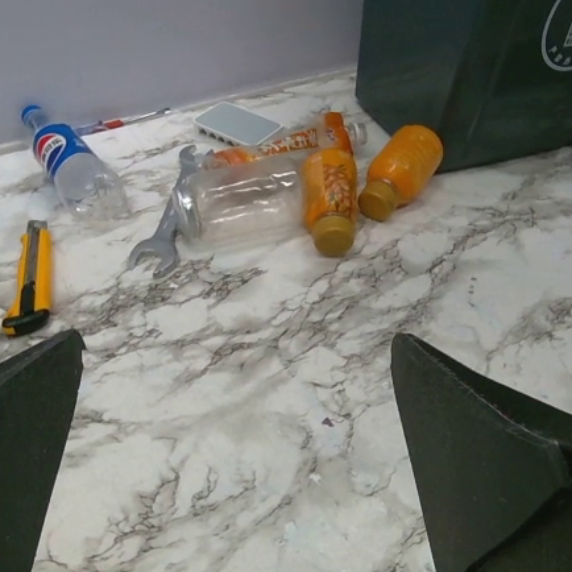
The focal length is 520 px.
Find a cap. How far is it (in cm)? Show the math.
Position in the image: (332, 232)
Opposite edges: (332, 215), (332, 256)
Apparent span = 256 − 215 = 41 px
Real span ≈ 4.2 cm
Depth = focal length × real span / apparent span = 520 × 4.2 / 41 = 53.3 cm
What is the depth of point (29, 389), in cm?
11.4
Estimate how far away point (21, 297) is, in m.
0.460
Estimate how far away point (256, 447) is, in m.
0.389
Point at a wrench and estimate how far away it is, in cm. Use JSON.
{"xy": [160, 245], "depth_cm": 52.7}
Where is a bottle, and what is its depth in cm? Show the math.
Position in the image: (90, 187)
Opposite edges: (54, 181), (89, 148)
Apparent span = √((89 − 54)² + (181 − 148)²) = 48 px
Real span ≈ 5.0 cm
Depth = focal length × real span / apparent span = 520 × 5.0 / 48 = 54.2 cm
